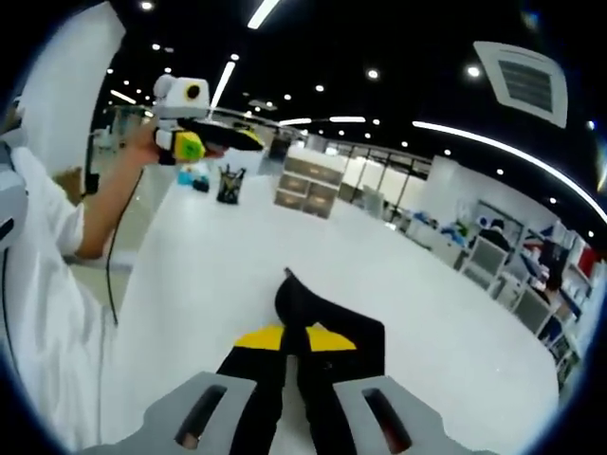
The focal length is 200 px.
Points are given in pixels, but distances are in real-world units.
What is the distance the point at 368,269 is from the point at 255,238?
0.983ft

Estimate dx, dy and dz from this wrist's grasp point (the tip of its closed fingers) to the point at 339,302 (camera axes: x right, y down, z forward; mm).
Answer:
(59, 64, 206)

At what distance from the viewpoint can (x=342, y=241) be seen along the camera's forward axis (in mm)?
649

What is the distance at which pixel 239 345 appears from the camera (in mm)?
83

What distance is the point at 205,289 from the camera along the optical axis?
10.44 inches

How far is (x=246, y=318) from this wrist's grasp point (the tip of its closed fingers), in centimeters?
15.1

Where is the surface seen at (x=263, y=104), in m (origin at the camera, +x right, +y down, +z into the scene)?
(-1.093, -3.990, 5.160)

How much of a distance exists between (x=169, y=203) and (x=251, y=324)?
47.1 centimetres

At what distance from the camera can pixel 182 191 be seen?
0.644 metres

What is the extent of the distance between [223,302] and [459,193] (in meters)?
5.435

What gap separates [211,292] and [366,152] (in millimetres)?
6641

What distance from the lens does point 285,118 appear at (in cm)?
613.1

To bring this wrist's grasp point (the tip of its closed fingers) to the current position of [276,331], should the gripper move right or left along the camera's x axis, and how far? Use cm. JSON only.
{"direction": "left", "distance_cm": 2.4}

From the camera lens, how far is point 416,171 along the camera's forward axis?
477.2 cm

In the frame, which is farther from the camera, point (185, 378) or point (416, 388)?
point (416, 388)

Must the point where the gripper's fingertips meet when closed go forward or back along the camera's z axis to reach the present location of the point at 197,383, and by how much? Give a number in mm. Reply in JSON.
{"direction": "back", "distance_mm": 78}

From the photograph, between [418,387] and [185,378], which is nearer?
[185,378]

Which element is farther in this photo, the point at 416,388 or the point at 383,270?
the point at 383,270

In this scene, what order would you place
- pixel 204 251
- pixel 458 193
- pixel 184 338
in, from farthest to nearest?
pixel 458 193, pixel 204 251, pixel 184 338

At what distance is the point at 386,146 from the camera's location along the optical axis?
522.3 cm

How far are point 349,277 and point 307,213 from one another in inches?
16.46

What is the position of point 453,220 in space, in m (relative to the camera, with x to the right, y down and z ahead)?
(3.822, -0.358, 3.875)

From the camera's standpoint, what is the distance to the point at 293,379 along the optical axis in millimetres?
177

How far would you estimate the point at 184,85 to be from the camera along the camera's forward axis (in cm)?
18.7

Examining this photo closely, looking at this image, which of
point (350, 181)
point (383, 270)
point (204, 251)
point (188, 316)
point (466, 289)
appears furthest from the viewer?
point (350, 181)

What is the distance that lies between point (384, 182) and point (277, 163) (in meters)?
3.417

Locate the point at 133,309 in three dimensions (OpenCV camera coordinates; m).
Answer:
(-0.207, 0.094, 0.175)
